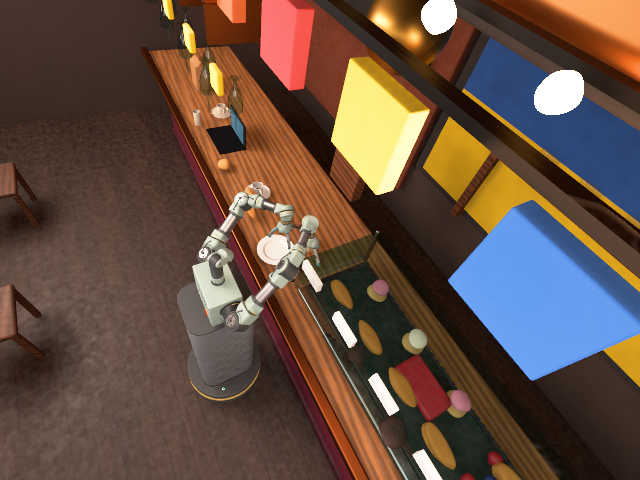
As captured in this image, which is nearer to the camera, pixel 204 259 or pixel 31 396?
pixel 204 259

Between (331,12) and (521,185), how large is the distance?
7.972 feet

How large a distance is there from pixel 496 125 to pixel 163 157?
442.1 cm

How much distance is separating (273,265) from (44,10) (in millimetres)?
3829

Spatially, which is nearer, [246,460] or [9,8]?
[246,460]

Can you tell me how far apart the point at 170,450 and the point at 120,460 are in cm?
32.0

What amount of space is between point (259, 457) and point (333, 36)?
443.5 centimetres

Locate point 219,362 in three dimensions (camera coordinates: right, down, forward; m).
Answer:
(-0.646, 0.788, 2.181)

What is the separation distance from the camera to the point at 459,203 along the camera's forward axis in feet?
10.050

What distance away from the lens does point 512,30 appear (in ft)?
1.864

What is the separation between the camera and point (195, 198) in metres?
3.898

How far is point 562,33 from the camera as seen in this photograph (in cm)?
57.7

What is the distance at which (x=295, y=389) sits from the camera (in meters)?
2.749

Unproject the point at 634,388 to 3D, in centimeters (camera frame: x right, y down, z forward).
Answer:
(219.5, 103.7, 236.8)

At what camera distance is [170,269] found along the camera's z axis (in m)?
3.294

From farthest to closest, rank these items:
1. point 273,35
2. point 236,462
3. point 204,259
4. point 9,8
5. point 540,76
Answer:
point 9,8 → point 236,462 → point 540,76 → point 204,259 → point 273,35

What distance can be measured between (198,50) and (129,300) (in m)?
2.855

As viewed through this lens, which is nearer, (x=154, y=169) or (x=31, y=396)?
(x=31, y=396)

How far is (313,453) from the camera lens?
2.558m

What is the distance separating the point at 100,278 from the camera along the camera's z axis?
3119mm

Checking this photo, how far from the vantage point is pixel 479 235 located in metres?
3.258

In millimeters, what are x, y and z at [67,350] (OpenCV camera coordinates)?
(-2014, 882, 2706)

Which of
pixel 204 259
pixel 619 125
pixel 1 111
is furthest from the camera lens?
pixel 1 111
